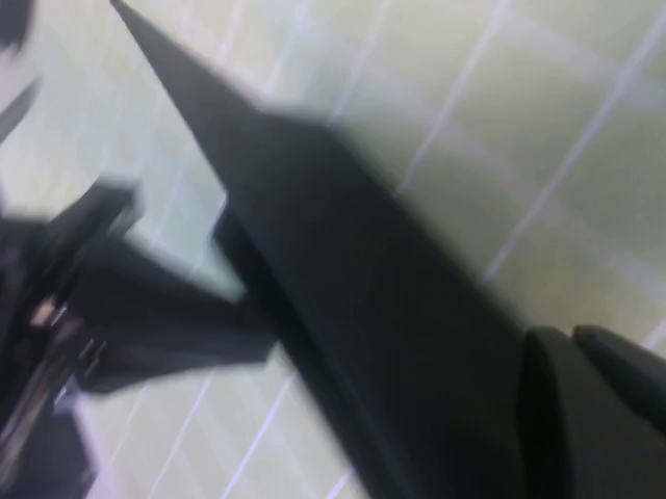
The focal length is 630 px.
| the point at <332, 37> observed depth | 25.7 centimetres |
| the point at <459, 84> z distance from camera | 20.8 centimetres |
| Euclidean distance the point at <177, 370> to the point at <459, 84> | 14.2 centimetres |
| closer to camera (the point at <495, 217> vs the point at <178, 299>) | The point at <495, 217> |
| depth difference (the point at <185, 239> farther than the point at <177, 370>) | 10.4 centimetres |
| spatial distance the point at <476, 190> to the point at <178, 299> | 11.6 centimetres |
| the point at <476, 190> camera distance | 20.3 centimetres |
